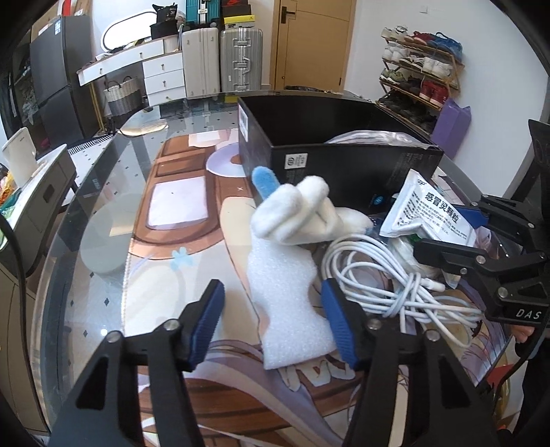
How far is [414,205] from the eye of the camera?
134mm

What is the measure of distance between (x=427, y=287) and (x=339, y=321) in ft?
0.222

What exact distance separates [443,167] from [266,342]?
0.421m

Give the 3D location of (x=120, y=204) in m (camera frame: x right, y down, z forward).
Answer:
(-0.162, -0.026, 0.179)

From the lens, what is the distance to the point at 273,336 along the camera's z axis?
0.312ft

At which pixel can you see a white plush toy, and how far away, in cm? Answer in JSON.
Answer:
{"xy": [299, 213], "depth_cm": 10.3}

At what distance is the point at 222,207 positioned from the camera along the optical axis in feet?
0.586

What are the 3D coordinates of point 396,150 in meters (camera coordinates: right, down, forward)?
(0.090, -0.057, 0.128)

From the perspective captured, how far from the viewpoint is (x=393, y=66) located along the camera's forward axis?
119.2 cm

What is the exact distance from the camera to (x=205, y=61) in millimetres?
1224

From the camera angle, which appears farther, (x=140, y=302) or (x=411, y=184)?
(x=411, y=184)

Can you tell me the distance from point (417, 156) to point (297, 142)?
0.135 m

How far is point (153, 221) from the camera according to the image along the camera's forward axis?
6.42 inches

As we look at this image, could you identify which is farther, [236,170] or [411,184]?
[236,170]

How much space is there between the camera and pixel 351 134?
170 millimetres

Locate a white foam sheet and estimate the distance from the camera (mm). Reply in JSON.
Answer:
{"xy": [289, 309], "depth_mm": 102}

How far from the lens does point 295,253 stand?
122 mm

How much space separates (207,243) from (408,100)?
191.1cm

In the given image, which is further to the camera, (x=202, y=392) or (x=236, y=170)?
(x=236, y=170)

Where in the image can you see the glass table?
(103, 220)
